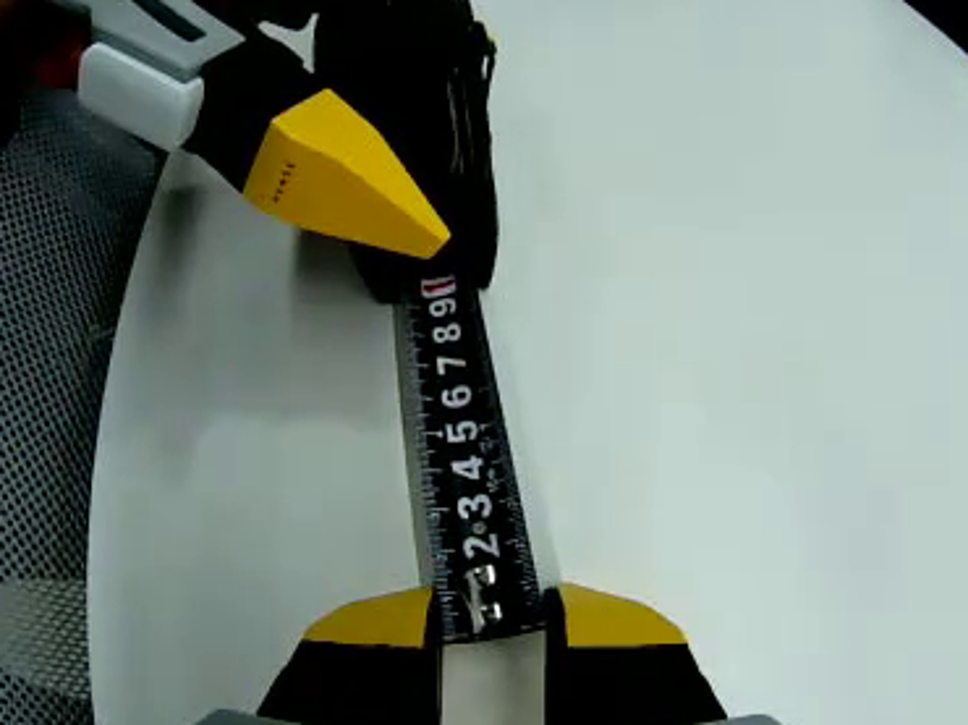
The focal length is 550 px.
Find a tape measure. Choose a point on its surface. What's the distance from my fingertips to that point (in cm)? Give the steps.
Where the fingertips would meet: pixel (510, 563), depth ≈ 12.5 cm
Tape measure: pixel (480, 558), depth ≈ 11.0 cm
Ahead = object depth - fingertip depth = 11.0 - 12.5 = -1.5 cm
Right of the fingertips ≈ -0.7 cm
Down from the fingertips ≈ -0.9 cm
Total distance = √(ahead² + right² + down²) = √((-1.5)² + (-0.7)² + (-0.9)²) = 1.9 cm
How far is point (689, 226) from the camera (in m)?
0.19
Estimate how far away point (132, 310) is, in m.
0.19
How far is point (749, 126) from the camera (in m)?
0.22
